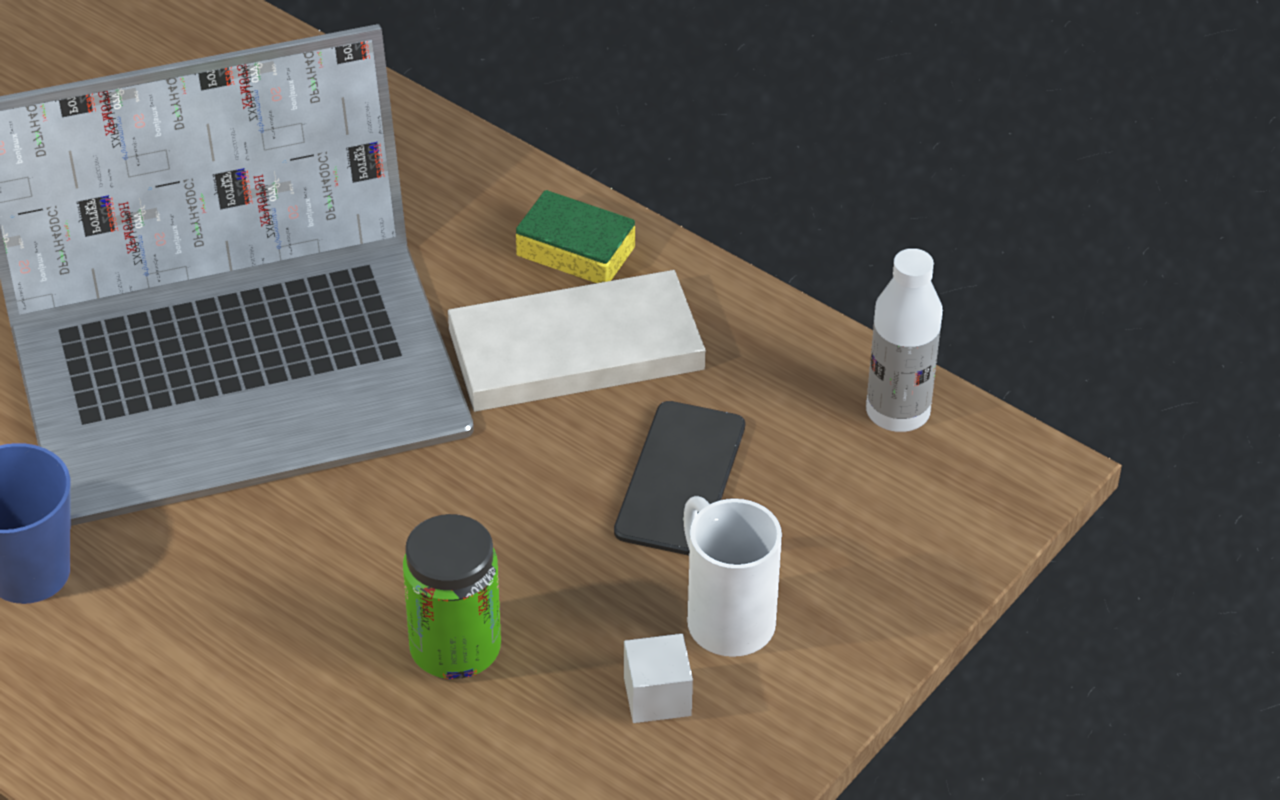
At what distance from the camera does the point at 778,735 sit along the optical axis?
2.135m

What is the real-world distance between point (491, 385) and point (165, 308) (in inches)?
11.43

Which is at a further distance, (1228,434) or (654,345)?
(1228,434)

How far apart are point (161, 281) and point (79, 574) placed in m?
0.299

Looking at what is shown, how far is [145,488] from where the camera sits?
227.9cm

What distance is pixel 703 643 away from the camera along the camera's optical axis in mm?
2186

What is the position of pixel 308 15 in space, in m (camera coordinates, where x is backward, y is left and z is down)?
(-4.158, 0.473, -0.549)

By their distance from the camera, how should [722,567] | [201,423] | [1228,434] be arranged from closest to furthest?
[722,567], [201,423], [1228,434]

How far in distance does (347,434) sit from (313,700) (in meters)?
0.256

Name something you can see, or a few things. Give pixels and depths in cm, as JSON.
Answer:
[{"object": "jar", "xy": [452, 596], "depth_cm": 209.3}, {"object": "box", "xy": [575, 340], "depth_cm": 237.7}]

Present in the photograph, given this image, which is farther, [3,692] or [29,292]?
[29,292]

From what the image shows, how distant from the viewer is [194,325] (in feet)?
7.877

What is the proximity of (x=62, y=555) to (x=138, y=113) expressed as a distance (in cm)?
37.2

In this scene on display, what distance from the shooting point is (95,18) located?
2691 millimetres

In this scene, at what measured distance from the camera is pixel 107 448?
2.308 m

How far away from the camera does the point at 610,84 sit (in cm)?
406.0

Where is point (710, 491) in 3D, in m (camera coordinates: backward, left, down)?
(-2.287, -0.055, 0.072)

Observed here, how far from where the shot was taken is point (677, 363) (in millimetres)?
2374
